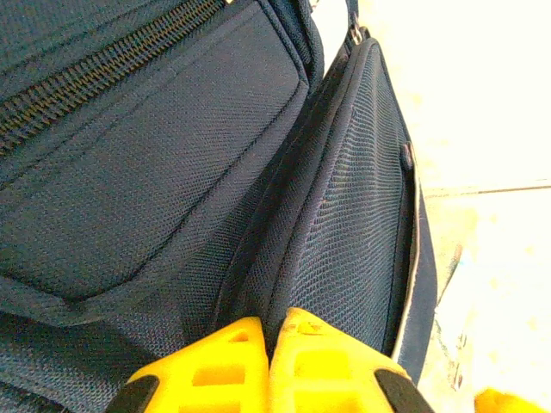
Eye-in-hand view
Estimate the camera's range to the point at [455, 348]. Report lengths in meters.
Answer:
0.545 m
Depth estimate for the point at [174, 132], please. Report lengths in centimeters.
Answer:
11.8 cm
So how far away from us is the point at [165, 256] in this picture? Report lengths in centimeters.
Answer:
11.0 cm
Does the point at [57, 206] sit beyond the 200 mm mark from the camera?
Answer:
no
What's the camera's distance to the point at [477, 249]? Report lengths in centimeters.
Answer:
74.0 cm
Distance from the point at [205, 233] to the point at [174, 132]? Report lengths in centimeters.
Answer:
3.7 cm
